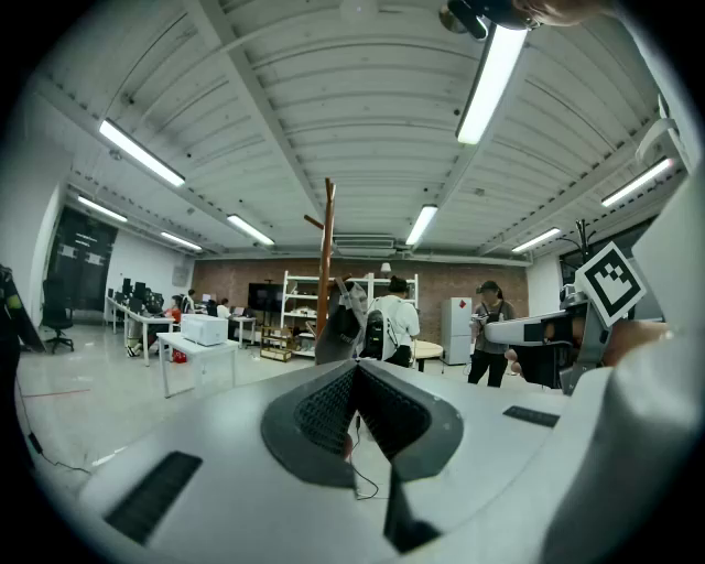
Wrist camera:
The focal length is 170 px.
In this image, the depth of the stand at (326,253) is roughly 0.55 metres.
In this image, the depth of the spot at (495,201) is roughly 2.01 metres.
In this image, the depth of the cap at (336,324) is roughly 0.51 metres.
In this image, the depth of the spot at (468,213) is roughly 2.47 metres.
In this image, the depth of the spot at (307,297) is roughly 3.61 metres.
